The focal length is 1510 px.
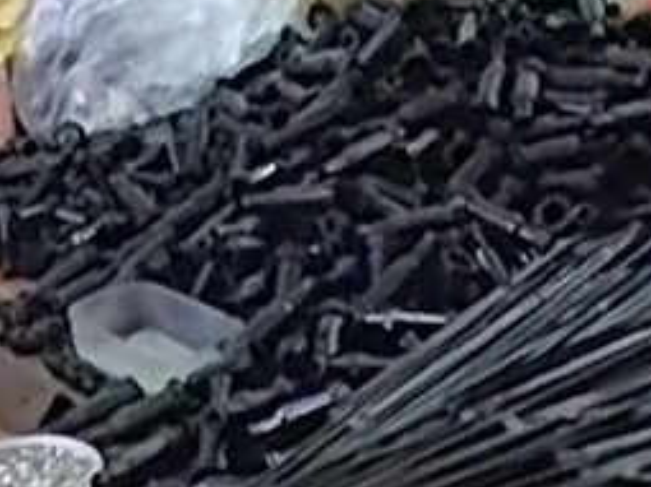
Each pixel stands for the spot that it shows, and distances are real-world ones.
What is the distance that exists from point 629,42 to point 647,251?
0.216 m

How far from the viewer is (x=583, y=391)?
65.8 centimetres

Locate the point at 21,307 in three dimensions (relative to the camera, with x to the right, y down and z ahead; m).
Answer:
(-0.198, 0.042, 0.974)

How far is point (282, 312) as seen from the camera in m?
0.838

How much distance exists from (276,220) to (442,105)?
5.37 inches

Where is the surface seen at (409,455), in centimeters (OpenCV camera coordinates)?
(3.5, 8.8, 63.4)

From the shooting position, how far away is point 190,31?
121.3 cm

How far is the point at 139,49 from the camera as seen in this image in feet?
3.965

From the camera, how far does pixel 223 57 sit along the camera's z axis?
1.217 meters

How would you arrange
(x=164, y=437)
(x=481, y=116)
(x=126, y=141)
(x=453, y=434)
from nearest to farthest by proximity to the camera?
1. (x=453, y=434)
2. (x=164, y=437)
3. (x=481, y=116)
4. (x=126, y=141)

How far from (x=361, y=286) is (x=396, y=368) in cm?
7.7

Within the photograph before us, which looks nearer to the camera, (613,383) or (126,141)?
(613,383)

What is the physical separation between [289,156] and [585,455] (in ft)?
1.283

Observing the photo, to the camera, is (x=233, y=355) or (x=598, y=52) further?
(x=598, y=52)

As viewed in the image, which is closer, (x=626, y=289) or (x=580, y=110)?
(x=626, y=289)

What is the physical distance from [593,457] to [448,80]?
42.2 centimetres

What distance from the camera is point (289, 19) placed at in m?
1.198

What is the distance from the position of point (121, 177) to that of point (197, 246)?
0.511 feet

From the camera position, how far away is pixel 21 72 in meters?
1.222

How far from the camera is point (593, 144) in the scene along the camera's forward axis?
0.937m

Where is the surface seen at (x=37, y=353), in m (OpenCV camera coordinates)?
(-0.177, 0.068, 0.919)

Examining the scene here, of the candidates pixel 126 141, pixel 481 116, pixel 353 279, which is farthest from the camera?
pixel 126 141

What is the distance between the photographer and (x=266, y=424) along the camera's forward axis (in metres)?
0.766
